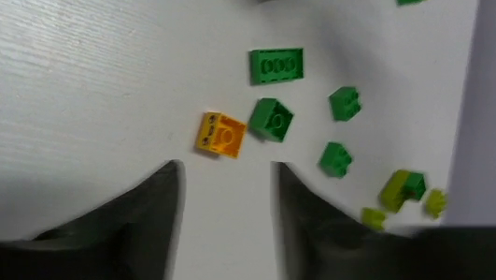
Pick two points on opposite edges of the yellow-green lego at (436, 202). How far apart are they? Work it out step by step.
Physical span ≈ 5.1 cm
Opposite edges: (431, 216), (441, 190)
Span in pixels = √((441 - 431)² + (216 - 190)²) = 28 px
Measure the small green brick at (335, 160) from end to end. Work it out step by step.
Physical span ≈ 3.9 cm
Opposite edges: (329, 175), (342, 146)
Span in pixels = √((342 - 329)² + (175 - 146)²) = 32 px
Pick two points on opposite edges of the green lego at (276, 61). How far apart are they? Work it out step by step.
Physical span ≈ 3.1 cm
Opposite edges: (276, 50), (277, 81)
Span in pixels = √((277 - 276)² + (81 - 50)²) = 31 px
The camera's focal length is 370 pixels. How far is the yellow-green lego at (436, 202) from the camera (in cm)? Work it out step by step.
Depth = focal length × physical span / span in pixels = 370 × 5.1 / 28 = 67.4 cm
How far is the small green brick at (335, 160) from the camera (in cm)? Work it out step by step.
Depth = focal length × physical span / span in pixels = 370 × 3.9 / 32 = 45.1 cm
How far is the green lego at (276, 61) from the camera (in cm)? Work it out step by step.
Depth = focal length × physical span / span in pixels = 370 × 3.1 / 31 = 37.0 cm
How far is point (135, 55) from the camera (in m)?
0.269
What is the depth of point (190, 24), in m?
0.297
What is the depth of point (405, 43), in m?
0.546
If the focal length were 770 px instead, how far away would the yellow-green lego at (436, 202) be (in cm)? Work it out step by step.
Depth = focal length × physical span / span in pixels = 770 × 5.1 / 28 = 140.2 cm
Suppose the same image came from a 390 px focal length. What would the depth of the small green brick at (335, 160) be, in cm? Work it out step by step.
Depth = focal length × physical span / span in pixels = 390 × 3.9 / 32 = 47.5 cm
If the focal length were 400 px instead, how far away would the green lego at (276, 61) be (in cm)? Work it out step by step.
Depth = focal length × physical span / span in pixels = 400 × 3.1 / 31 = 40.0 cm
